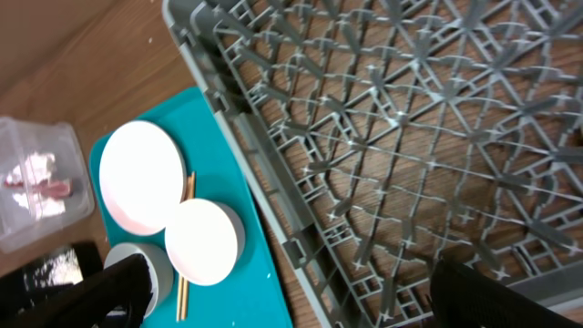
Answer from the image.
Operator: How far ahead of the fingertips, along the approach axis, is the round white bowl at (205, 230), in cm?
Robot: Close to 28.4 centimetres.
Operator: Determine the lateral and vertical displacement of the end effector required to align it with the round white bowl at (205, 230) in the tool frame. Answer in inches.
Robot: It's 5.0 inches left and 8.0 inches down.
